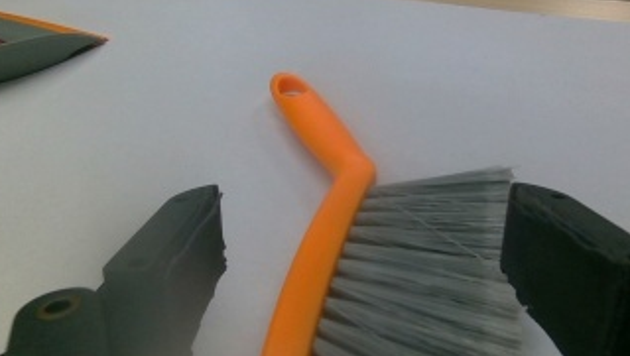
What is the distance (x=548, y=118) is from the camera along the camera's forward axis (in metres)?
0.228

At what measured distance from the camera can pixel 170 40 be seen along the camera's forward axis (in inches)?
13.72

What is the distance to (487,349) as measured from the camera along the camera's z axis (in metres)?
0.126

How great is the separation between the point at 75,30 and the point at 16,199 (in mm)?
226

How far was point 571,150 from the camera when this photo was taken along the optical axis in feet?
0.681

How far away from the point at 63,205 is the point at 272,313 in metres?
0.127

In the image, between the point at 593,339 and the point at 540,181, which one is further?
the point at 540,181

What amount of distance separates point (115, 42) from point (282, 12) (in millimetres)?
141

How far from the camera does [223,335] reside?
15.3 centimetres

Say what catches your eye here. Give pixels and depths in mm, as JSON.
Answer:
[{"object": "brush", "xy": [331, 235], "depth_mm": 172}]

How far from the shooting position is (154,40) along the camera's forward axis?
0.351 metres

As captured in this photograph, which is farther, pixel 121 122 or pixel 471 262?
pixel 121 122

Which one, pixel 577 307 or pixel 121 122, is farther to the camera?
pixel 121 122

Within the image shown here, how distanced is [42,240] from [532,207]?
203mm

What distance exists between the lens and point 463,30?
1.032 ft

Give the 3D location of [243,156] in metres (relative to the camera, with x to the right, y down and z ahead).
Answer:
(-0.038, -0.011, 0.228)

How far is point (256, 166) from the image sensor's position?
22.0cm

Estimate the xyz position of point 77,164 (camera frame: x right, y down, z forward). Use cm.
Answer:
(-13.0, -0.8, 23.6)
